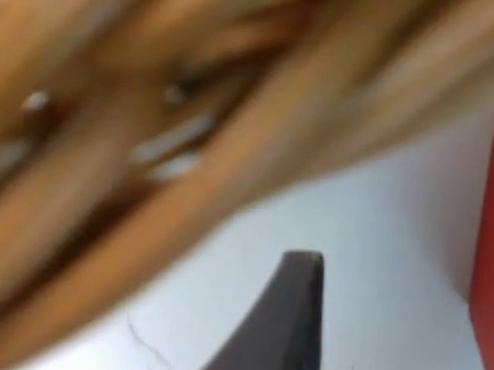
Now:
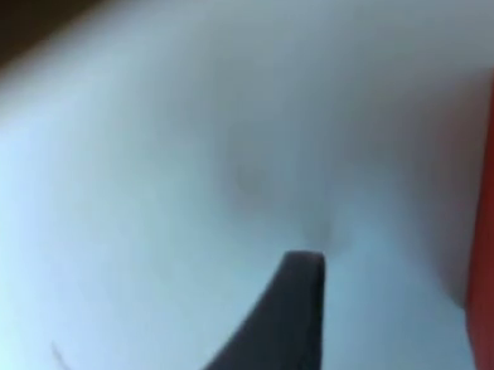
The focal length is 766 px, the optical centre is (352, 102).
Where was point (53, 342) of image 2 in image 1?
[127, 316]
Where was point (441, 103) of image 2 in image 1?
[454, 130]
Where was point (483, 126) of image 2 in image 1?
[487, 150]
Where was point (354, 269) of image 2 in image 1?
[378, 265]
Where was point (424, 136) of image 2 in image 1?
[439, 156]
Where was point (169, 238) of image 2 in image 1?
[228, 232]
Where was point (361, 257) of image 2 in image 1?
[384, 254]
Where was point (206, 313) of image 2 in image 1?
[254, 297]
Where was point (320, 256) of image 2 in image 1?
on the gripper
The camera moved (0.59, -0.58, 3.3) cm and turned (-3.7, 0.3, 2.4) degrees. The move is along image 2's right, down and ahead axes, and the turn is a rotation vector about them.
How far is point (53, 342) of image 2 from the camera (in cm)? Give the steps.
In image 1: (127, 316)
Lens distortion: small
Without the rotation = (127, 316) rotated by (3.7, -0.3, -2.4) degrees = (134, 273)
Disparity in x = 134 - 53 = 81 px
Pixels from centre = 134 - 352 = -218 px
Depth = (focal length * move right - pixels from centre * move ahead) / disparity = (766 * 0.59 - (-218) * 3.3) / 81 = (451.94 - (-719.4)) / 81 = 1171.34 / 81 = 14.5 cm
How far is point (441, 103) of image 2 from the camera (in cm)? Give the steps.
In image 1: (454, 130)
Lens distortion: small
Without the rotation = (454, 130) rotated by (3.7, -0.3, -2.4) degrees = (450, 76)
Disparity in y = 76 - 103 = -27 px
Pixels from centre = 76 - 102 = -26 px
Depth = (focal length * move down - pixels from centre * move ahead) / disparity = (766 * (-0.58) - (-26) * 3.3) / (-27) = (-444.28 - (-85.8)) / (-27) = -358.48 / (-27) = 13.3 cm
